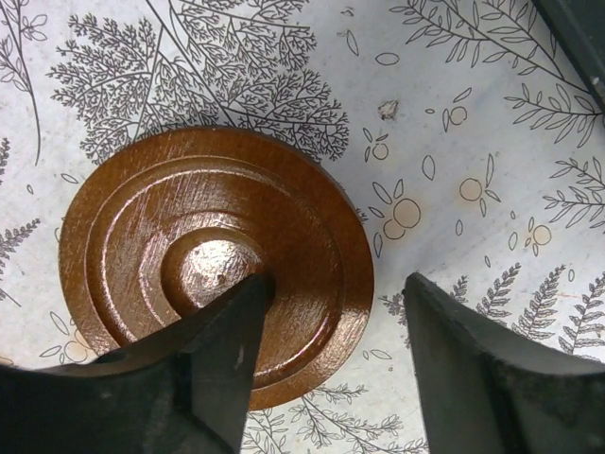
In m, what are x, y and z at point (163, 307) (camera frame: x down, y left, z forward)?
(0.029, 0.050, 0.153)

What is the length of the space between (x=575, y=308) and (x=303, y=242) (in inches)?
4.45

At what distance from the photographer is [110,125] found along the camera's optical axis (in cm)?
14.1

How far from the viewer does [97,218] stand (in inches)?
5.66

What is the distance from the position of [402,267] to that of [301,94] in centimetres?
7.2

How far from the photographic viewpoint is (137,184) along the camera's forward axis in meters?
0.139

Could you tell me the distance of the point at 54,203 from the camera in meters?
0.151

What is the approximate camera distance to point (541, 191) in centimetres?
14.1

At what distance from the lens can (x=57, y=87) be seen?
0.139m

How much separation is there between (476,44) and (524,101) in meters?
0.025

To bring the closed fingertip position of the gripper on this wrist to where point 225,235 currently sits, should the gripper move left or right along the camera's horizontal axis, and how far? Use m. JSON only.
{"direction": "left", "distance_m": 0.038}

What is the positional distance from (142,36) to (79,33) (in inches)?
0.76

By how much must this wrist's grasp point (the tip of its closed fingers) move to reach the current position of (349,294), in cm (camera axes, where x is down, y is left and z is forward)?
(0.5, -0.5, -0.1)

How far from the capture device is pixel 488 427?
6.5cm

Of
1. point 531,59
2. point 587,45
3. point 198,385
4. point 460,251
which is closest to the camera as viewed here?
point 198,385

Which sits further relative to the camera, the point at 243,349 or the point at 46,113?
the point at 46,113

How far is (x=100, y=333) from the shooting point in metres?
0.158

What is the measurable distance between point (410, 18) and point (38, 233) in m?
0.149

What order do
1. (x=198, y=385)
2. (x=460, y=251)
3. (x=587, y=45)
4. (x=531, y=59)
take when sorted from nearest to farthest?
(x=198, y=385) → (x=587, y=45) → (x=531, y=59) → (x=460, y=251)

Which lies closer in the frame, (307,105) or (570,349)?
(307,105)

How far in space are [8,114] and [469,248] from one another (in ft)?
0.543

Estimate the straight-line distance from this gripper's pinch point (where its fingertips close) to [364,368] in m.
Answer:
0.045

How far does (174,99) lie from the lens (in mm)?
138

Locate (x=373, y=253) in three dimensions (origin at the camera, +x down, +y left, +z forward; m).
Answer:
(0.010, -0.027, 0.151)

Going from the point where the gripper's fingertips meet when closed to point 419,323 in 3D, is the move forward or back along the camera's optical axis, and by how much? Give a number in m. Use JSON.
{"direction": "back", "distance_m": 0.028}

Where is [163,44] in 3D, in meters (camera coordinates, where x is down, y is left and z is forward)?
(-0.057, 0.044, 0.133)

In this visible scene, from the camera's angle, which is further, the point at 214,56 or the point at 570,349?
the point at 570,349
